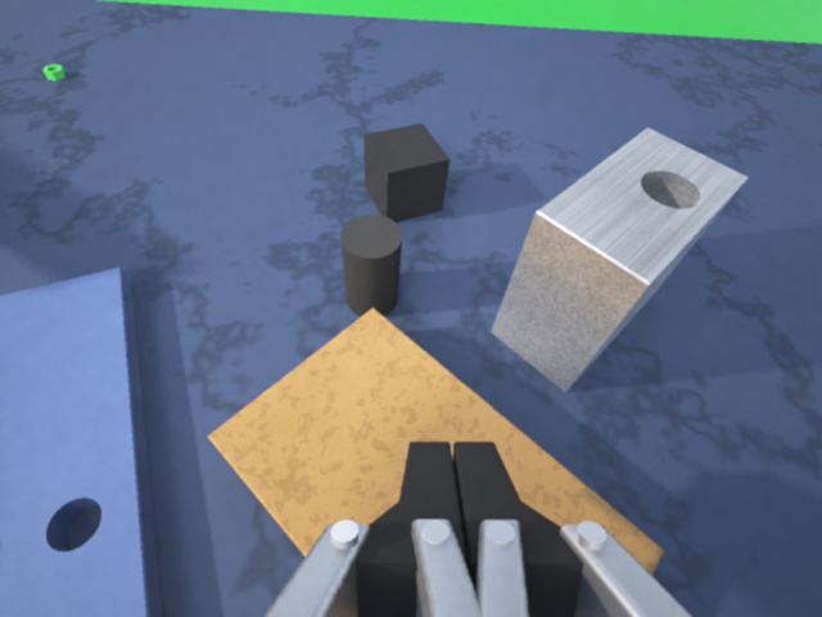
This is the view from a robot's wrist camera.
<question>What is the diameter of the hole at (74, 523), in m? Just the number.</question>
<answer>0.015</answer>
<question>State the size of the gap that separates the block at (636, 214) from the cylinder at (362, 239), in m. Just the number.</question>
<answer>0.042</answer>
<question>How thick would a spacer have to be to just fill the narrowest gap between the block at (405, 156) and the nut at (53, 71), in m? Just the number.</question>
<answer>0.219</answer>
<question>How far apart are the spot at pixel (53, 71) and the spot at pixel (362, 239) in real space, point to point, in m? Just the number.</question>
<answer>0.268</answer>
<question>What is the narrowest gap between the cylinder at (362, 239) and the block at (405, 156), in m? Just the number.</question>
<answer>0.035</answer>
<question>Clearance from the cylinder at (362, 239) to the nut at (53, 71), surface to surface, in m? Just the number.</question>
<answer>0.254</answer>
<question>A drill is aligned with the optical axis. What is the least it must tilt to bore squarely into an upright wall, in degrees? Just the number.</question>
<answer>54</answer>
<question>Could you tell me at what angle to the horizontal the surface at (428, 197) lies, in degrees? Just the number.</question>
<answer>90</answer>
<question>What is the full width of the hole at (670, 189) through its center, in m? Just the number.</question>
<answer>0.019</answer>
